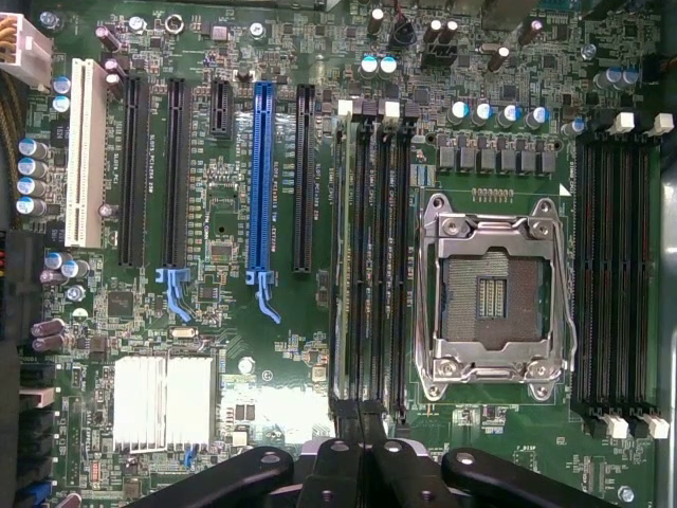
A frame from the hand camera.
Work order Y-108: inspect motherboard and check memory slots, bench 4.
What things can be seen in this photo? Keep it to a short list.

Circuit board, CPU socket, memory slots, expansion slots, heatsink, capacitors, black gripper

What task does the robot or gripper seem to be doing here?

It seems to be working on a memory module at the slots of a computer motherboard.

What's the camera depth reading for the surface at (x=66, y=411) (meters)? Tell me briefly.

It's roughly 0.20 meters from the lens.

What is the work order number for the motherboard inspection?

The work order number is Y-108.

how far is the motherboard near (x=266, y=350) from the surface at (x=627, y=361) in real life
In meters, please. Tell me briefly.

Somewhere around 0.18 meters.

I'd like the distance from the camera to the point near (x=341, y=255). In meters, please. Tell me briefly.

Maybe 0.21 meters.

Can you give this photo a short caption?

Black gripper over a green computer motherboard

